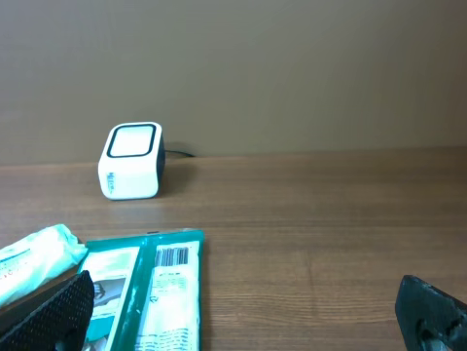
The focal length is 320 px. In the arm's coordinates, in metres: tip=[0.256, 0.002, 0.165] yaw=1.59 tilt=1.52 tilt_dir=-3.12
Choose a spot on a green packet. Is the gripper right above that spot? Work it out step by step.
Green packet: pixel (143, 267)
Spot straight below the gripper: below the picture
Error right in the picture ≈ -0.114 m
Error up in the picture ≈ 0.181 m
Picture right, in the arm's axes = (cos(yaw), sin(yaw)) = (cos(1.59), sin(1.59)) = (-0.019, 1.000)
Picture up, in the arm's axes = (-sin(yaw), cos(yaw)) = (-1.000, -0.019)
Move = error right × picture right + error up × picture up = -0.114 × (-0.019, 1.000) + 0.181 × (-1.000, -0.019) = (-0.179, -0.117) m
Target = tip + move = (0.256, 0.002) + (-0.179, -0.117) = (0.077, -0.115) m
Distance to move = √((-0.179)² + (-0.117)²) = 0.214 m
Lined up (within 0.02 m)? 0.214 ≥ 0.02, so no
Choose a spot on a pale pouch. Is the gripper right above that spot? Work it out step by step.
Pale pouch: pixel (16, 269)
Spot straight below the gripper: below the picture
Error right in the picture ≈ -0.246 m
Error up in the picture ≈ 0.175 m
Picture right, in the arm's axes = (cos(yaw), sin(yaw)) = (cos(1.59), sin(1.59)) = (-0.019, 1.000)
Picture up, in the arm's axes = (-sin(yaw), cos(yaw)) = (-1.000, -0.019)
Move = error right × picture right + error up × picture up = -0.246 × (-0.019, 1.000) + 0.175 × (-1.000, -0.019) = (-0.170, -0.249) m
Target = tip + move = (0.256, 0.002) + (-0.170, -0.249) = (0.086, -0.247) m
Distance to move = √((-0.170)² + (-0.249)²) = 0.301 m
Lined up (within 0.02 m)? 0.301 ≥ 0.02, so no
